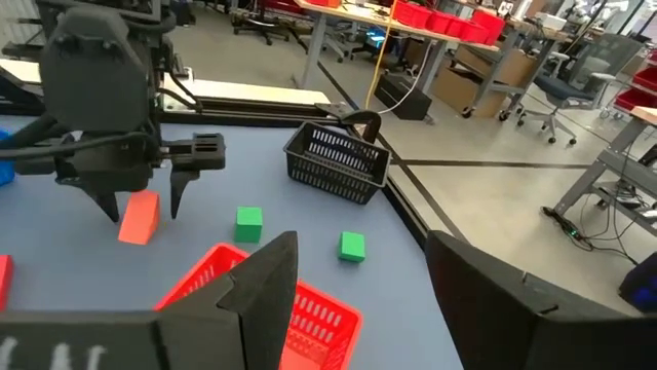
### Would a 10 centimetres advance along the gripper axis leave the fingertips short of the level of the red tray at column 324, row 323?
yep

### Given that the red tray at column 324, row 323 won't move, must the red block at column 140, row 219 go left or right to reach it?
right

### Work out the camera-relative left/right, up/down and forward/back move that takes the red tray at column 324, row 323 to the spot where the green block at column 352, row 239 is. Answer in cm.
3.3 to the right; 6.0 up; 10.4 forward

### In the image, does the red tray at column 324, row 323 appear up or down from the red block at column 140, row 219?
down

